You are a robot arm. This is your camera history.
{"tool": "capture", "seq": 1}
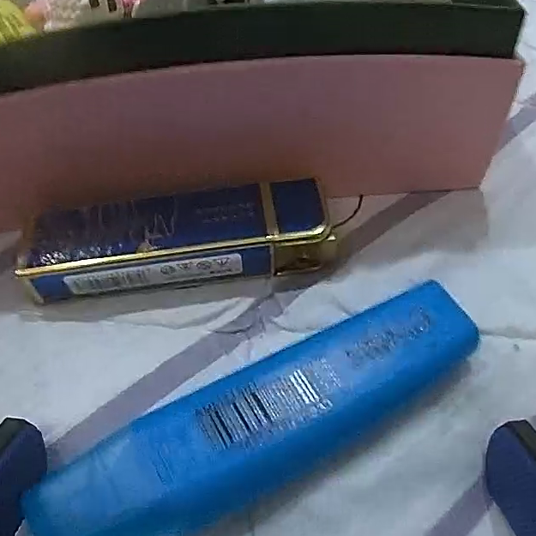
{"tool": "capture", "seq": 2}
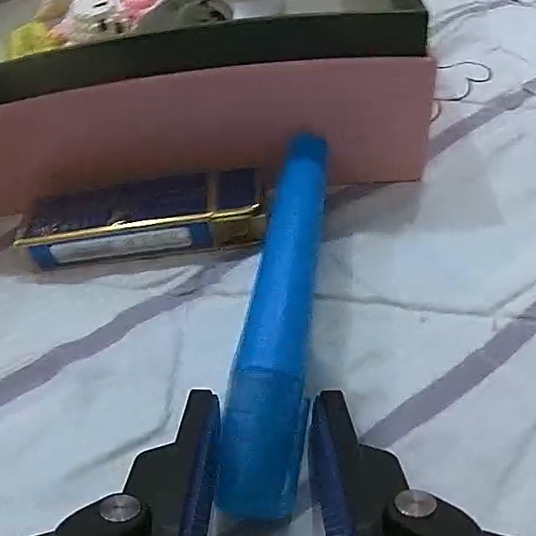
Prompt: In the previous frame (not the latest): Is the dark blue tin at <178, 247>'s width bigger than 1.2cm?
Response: yes

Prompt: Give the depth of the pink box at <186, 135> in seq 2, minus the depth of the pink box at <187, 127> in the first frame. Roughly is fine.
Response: 3cm

